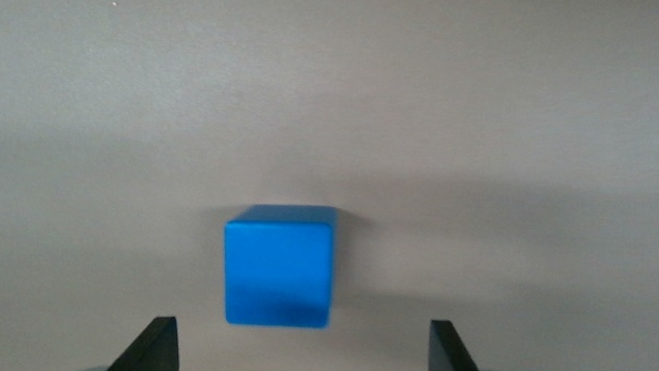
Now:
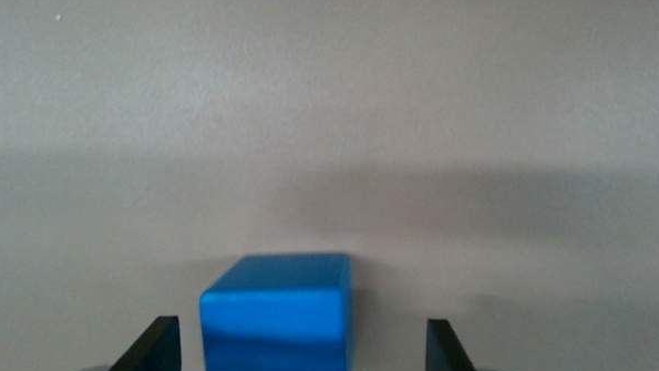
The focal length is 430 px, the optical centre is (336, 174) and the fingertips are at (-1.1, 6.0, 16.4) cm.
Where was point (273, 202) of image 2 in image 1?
[279, 164]
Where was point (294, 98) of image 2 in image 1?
[300, 82]
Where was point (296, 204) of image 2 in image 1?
[298, 167]
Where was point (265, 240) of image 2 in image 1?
[271, 194]
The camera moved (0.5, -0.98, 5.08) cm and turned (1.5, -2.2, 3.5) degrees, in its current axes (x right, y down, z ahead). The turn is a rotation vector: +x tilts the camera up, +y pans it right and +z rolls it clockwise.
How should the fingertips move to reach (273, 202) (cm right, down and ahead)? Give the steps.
Match in image 1: (279, 164)
Lens distortion: small
Corrected for the turn = (279, 164) rotated by (-1.5, 2.2, -3.5) degrees = (296, 178)
Parallax in y = 178 - 202 = -24 px
Pixels from centre = 178 - 174 = 4 px
Depth = (focal length * move down - pixels from centre * move ahead) / parallax = (430 * (-0.98) - 4 * 5.08) / (-24) = (-421.4 - 20.32) / (-24) = -441.72 / (-24) = 18.4 cm
Right of the camera = (x - centre x) * depth / focal length = (273 - 336) * 18.4 / 430 = -2.7 cm
Down from the camera = (y - centre y) * depth / focal length = (202 - 174) * 18.4 / 430 = 1.2 cm
Offset = (right, down, depth) - fingertips = (-2.7, 1.2, 18.4) - (-1.1, 6.0, 16.4) = (-1.6, -4.8, 2.0) cm
Between the fingers? no
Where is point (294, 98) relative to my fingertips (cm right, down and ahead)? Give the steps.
Match in image 1: (300, 82)
Lens distortion: small
Corrected for the turn = (300, 82) rotated by (-1.5, 2.2, -3.5) degrees = (312, 96)
Parallax in x = 312 - 294 = 18 px
Pixels from centre = 312 - 336 = -24 px
Depth = (focal length * move right - pixels from centre * move ahead) / parallax = (430 * 0.5 - (-24) * 5.08) / 18 = (215 - (-121.92)) / 18 = 336.92 / 18 = 18.7 cm
Right of the camera = (x - centre x) * depth / focal length = (294 - 336) * 18.7 / 430 = -1.8 cm
Down from the camera = (y - centre y) * depth / focal length = (98 - 174) * 18.7 / 430 = -3.3 cm
Offset = (right, down, depth) - fingertips = (-1.8, -3.3, 18.7) - (-1.1, 6.0, 16.4) = (-0.7, -9.3, 2.3) cm
Between the fingers? no
